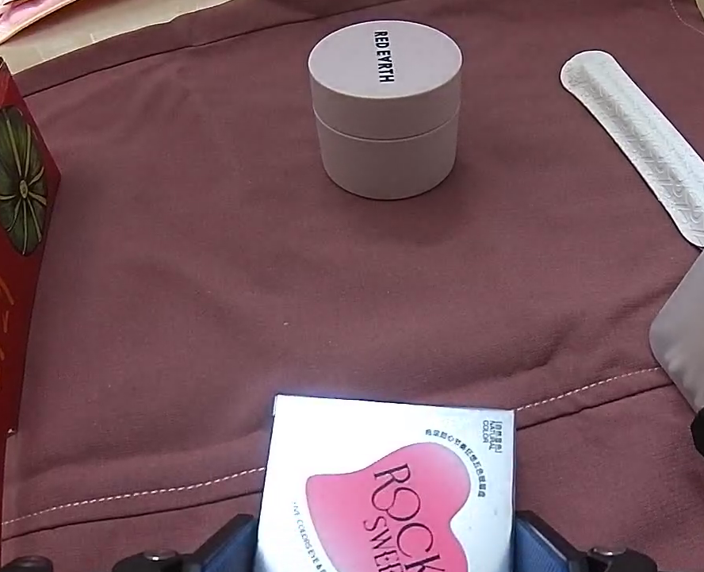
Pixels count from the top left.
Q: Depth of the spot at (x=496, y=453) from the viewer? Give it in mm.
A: 150 mm
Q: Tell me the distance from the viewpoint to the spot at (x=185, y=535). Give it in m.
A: 0.158 m
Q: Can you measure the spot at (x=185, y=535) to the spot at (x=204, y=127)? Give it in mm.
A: 177 mm
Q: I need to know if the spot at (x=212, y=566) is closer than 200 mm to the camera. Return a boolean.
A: true
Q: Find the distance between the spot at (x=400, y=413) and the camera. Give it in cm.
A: 15.8 cm
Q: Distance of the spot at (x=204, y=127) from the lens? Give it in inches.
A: 10.2 in
